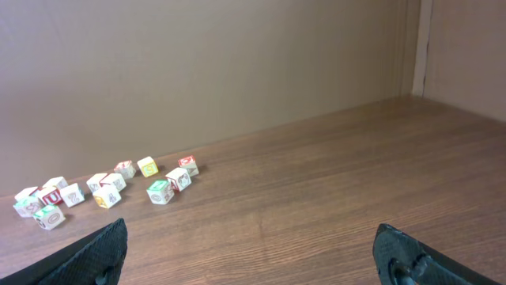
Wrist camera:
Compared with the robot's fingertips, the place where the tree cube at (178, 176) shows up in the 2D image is higher.
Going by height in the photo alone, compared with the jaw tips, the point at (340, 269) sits lower.
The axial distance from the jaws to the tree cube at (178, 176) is 32 centimeters.
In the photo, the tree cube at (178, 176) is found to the left of the gripper.
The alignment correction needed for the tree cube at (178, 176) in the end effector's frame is 13 centimeters to the left and 18 centimeters down.
